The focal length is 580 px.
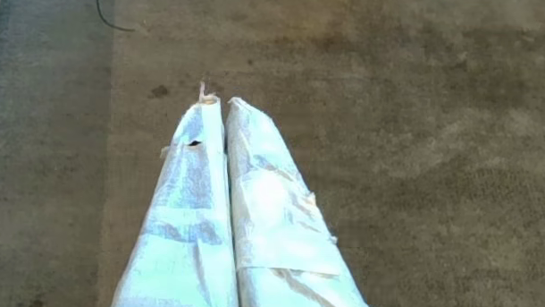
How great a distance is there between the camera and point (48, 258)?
27.01 inches

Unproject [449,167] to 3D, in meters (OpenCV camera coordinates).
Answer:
(0.238, 0.020, 0.857)

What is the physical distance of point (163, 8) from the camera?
2.857 ft

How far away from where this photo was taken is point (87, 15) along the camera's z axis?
838 mm

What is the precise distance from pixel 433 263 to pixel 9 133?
1.918ft

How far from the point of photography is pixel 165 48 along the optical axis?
2.764 feet

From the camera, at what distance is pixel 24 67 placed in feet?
2.565

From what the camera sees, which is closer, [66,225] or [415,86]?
[66,225]

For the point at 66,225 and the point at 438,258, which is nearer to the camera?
the point at 66,225

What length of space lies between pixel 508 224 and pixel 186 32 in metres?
0.518

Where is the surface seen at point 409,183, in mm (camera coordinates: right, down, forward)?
(180, 42, 834)

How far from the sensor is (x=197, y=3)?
88.6cm

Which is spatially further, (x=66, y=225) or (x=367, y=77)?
(x=367, y=77)

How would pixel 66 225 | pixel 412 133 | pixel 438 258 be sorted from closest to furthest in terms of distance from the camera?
pixel 66 225, pixel 438 258, pixel 412 133

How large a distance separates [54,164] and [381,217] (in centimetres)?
44.0

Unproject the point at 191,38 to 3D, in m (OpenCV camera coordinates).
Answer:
(-0.123, -0.170, 0.858)

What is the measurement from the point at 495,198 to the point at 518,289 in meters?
0.122

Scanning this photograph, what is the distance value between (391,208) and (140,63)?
40.2cm

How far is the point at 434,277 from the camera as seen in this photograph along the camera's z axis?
0.787 metres

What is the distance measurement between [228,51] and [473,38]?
0.382m

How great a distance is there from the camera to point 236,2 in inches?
35.49

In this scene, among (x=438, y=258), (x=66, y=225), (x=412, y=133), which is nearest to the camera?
(x=66, y=225)

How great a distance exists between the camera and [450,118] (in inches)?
35.02
